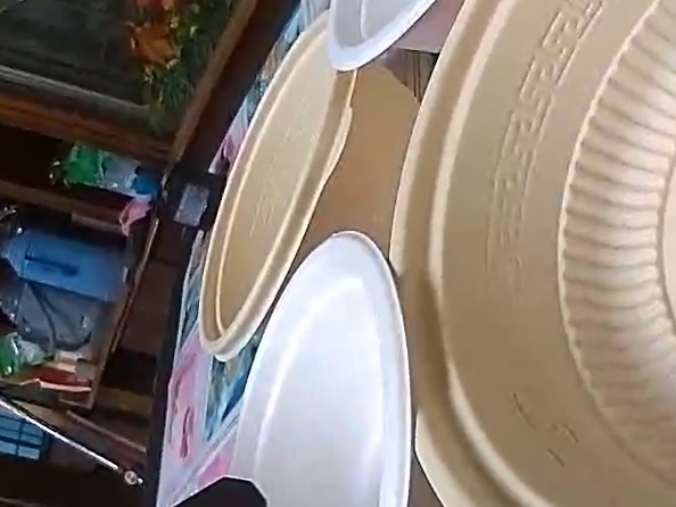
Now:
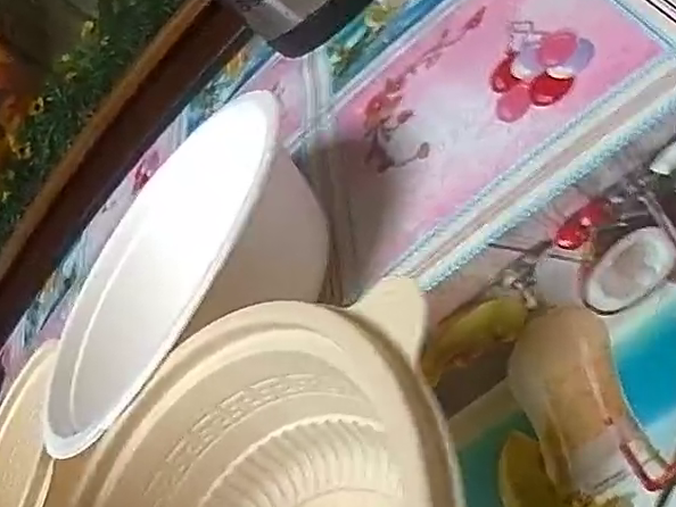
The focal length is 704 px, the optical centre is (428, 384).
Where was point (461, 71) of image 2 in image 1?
out of view
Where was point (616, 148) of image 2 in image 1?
out of view
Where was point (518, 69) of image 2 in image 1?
out of view
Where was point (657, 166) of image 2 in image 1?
out of view
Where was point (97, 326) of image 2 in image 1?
out of view
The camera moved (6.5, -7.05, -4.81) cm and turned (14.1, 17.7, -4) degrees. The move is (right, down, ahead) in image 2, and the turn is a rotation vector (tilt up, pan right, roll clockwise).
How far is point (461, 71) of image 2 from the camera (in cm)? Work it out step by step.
Same point in image 1: out of view, so can't triangulate
Depth ≈ 25.9 cm
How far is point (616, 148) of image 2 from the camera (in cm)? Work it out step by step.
Same point in image 1: out of view, so can't triangulate
Depth ≈ 18.1 cm
